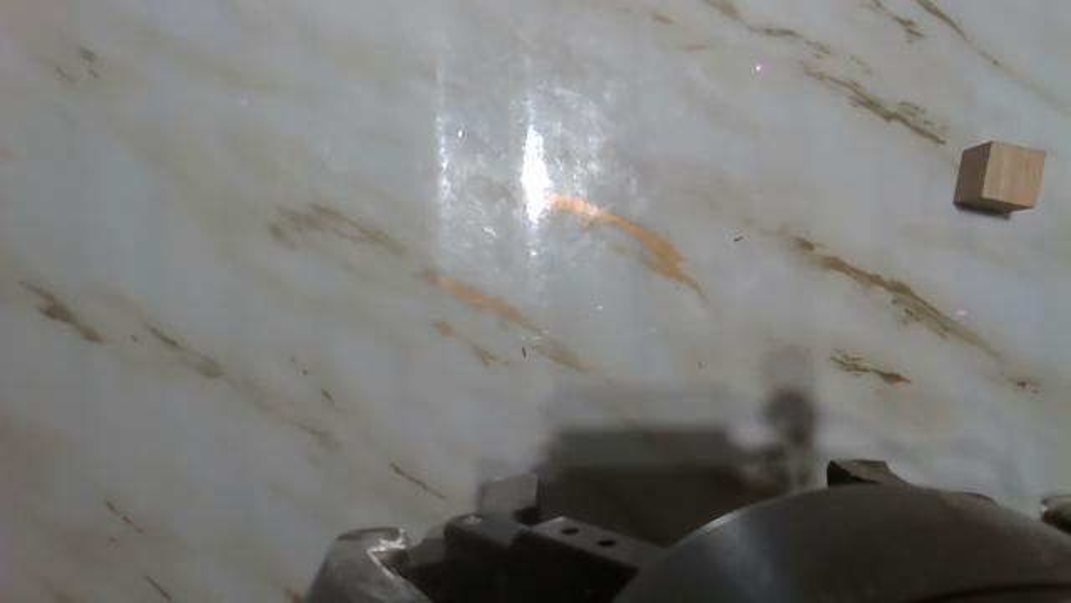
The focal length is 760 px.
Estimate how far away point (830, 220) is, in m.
0.426
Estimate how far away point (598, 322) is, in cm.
42.8
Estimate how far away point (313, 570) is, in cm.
43.3
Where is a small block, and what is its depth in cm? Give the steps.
Position in the image: (998, 185)
Edge pixels: (994, 210), (1005, 142)
Apparent span = sqrt((1005 - 994)^2 + (210 - 142)^2) = 69 px
Real span: about 3.5 cm
Distance from the camera = focal length * real span / apparent span = 760 * 3.5 / 69 = 38.6 cm
